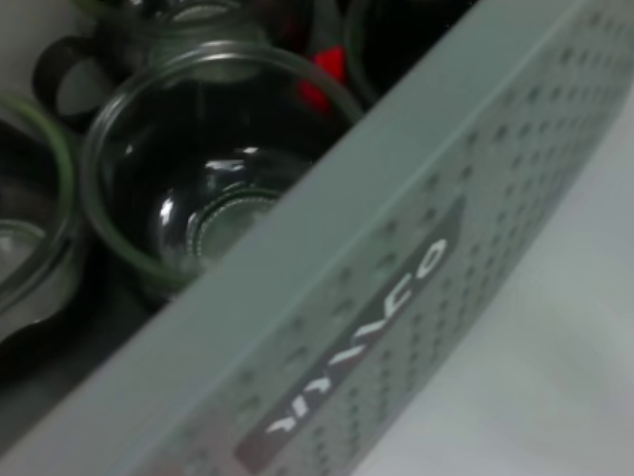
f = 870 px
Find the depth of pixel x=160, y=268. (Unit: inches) It's roughly 8.3 inches from the lens.
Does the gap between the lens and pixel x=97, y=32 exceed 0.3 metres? no
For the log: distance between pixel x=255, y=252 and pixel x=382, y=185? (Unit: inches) About 0.6 inches apart.
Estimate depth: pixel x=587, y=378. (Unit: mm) That's 246 millimetres.
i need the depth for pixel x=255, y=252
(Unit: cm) About 9.4 centimetres.
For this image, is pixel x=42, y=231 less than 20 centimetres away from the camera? no
